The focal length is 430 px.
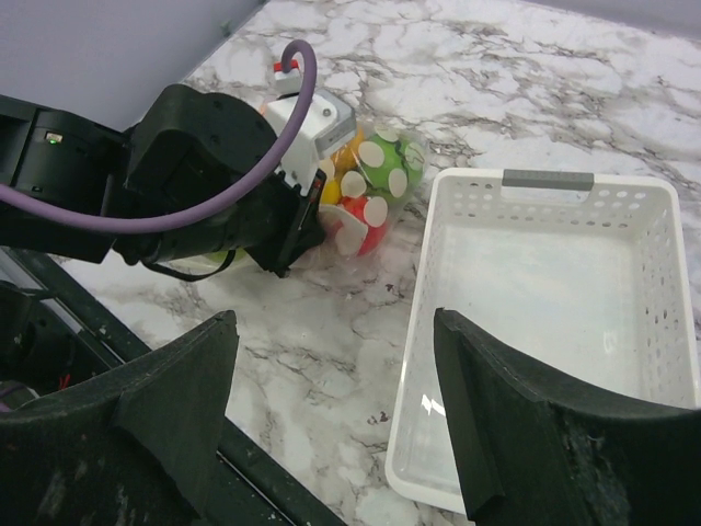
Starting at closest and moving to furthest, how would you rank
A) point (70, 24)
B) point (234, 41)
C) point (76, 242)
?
point (76, 242)
point (70, 24)
point (234, 41)

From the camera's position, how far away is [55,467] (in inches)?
2.32

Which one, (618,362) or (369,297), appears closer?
(618,362)

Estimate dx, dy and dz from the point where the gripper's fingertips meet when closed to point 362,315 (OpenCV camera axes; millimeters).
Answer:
(15, 33, 313)

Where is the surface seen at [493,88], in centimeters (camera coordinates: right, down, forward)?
(18.8, -24.0, 57.6)

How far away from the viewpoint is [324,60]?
0.672 metres

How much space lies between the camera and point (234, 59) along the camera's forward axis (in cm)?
72.1

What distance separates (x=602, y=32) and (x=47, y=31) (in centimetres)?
77.0

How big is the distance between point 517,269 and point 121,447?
43.1 cm

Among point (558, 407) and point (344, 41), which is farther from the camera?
point (344, 41)

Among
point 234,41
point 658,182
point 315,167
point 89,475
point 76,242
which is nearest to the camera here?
point 89,475

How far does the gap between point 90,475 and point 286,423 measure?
38.0 centimetres

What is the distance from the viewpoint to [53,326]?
19.41 inches

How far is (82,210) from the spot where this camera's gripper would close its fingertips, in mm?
176

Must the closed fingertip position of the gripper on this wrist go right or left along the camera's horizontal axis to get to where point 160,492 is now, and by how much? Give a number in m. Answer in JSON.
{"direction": "left", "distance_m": 0.036}

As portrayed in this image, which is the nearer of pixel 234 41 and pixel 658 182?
pixel 658 182

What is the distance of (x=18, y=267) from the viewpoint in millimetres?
599

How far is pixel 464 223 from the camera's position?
48.1 cm

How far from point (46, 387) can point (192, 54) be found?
1.974ft

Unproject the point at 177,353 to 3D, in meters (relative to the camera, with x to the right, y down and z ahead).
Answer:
(-0.043, 0.021, 0.104)

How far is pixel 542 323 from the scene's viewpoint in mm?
418

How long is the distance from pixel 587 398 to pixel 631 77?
620mm

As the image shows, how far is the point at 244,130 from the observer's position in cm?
24.7

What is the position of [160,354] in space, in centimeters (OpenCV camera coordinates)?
(-4.7, 2.1, 10.4)

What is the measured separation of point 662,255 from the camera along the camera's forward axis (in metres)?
0.369

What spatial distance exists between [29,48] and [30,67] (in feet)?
0.078

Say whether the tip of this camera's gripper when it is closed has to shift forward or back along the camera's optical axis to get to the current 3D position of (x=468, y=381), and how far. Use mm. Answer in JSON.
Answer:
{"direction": "back", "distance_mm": 40}
